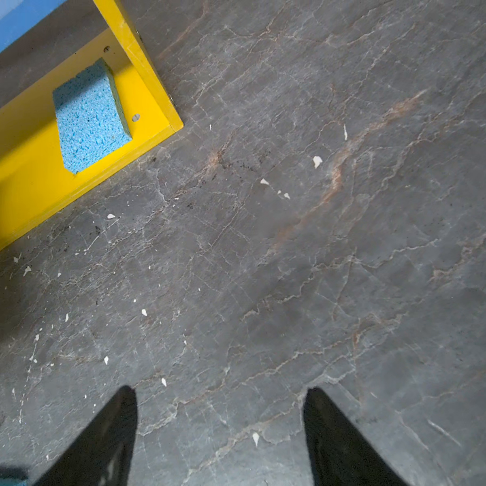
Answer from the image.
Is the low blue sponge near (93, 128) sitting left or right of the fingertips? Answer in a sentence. To center on the low blue sponge near (93, 128), the arm must translate left.
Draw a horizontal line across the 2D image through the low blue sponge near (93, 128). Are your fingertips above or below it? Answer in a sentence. In the 2D image, the fingertips are below the low blue sponge near (93, 128).
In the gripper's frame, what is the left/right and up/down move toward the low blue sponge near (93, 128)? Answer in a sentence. It's 0.142 metres to the left and 0.060 metres up in the gripper's frame.
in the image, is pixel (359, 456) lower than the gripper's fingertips Yes.
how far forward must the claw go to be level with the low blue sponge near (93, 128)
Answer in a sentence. Along where the gripper points, the separation between its tips and the low blue sponge near (93, 128) is 0.247 metres.
